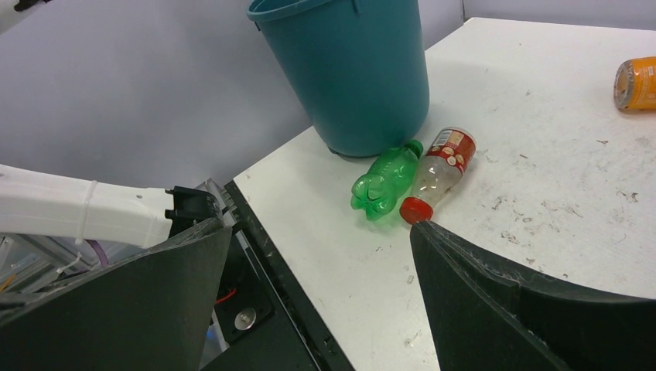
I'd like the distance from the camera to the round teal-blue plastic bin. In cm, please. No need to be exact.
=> 40 cm
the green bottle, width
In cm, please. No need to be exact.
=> 6 cm
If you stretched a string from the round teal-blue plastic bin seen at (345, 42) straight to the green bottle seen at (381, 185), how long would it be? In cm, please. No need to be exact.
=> 18 cm
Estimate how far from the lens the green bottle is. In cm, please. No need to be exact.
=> 43 cm
